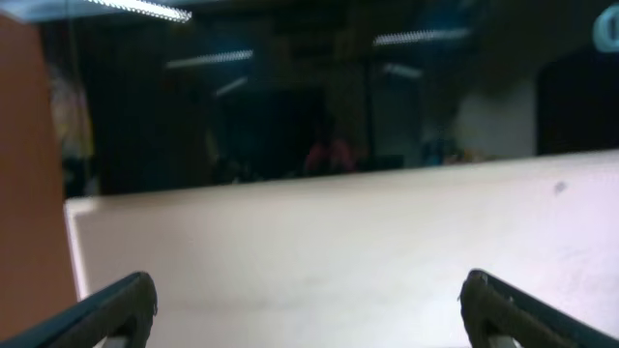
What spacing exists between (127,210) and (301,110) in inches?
17.85

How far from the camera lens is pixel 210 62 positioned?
2.163ft

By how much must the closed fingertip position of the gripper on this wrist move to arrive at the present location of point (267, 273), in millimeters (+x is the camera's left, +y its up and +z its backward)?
(96, -183, -596)

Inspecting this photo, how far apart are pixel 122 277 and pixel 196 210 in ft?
0.799

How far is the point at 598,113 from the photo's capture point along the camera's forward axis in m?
0.627

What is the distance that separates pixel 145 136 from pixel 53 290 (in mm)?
359

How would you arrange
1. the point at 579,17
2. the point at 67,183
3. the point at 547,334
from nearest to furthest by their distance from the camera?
the point at 547,334
the point at 579,17
the point at 67,183

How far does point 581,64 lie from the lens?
2.042 feet

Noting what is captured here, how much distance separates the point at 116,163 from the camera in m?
0.707

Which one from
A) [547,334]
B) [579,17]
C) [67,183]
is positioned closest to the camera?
[547,334]

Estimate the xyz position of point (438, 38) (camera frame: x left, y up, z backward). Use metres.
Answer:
(-0.258, 0.278, -0.633)

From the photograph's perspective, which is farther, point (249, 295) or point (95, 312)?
point (249, 295)

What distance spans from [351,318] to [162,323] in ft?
1.424

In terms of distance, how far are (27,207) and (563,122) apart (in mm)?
1072

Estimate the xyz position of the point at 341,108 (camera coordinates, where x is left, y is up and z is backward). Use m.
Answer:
(-0.064, 0.138, -0.658)

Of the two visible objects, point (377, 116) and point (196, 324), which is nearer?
point (377, 116)

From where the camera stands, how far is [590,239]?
63.6 cm

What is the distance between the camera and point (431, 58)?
0.637 metres

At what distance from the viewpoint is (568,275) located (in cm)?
64.3

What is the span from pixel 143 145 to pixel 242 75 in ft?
0.893

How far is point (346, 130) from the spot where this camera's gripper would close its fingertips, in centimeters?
58.7

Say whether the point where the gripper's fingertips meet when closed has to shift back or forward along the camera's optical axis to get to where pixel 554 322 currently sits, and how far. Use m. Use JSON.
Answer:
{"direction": "back", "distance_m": 0.032}

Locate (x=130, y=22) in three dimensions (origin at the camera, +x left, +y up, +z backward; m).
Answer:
(0.385, 0.323, -0.660)

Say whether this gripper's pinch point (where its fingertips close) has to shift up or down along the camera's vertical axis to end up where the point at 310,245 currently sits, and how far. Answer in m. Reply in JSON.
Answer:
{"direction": "down", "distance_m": 0.118}

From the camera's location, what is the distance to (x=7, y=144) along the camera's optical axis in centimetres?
57.3

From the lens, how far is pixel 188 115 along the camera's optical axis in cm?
67.9

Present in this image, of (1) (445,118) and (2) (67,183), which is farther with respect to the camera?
(2) (67,183)
